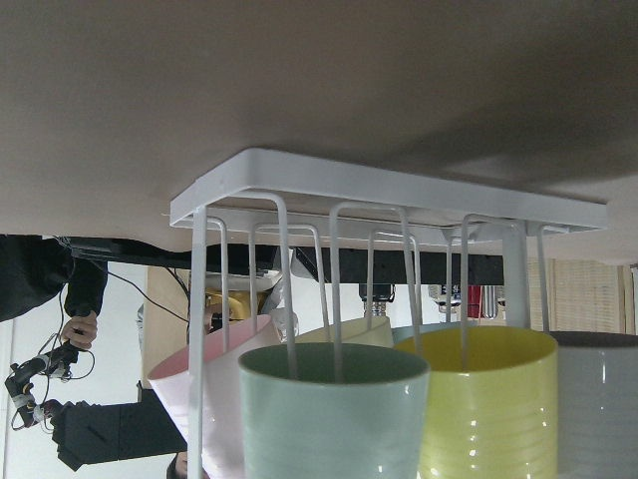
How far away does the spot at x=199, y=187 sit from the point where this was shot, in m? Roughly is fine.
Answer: Depth: 0.21 m.
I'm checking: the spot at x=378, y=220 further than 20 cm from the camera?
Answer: yes
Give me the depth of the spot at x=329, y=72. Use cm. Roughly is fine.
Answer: Roughly 11 cm from the viewpoint.
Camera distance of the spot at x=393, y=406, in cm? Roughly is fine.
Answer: Its depth is about 15 cm.
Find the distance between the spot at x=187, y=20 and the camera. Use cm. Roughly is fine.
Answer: Roughly 9 cm from the viewpoint.
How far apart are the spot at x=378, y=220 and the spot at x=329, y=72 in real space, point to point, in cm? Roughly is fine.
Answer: About 24 cm.
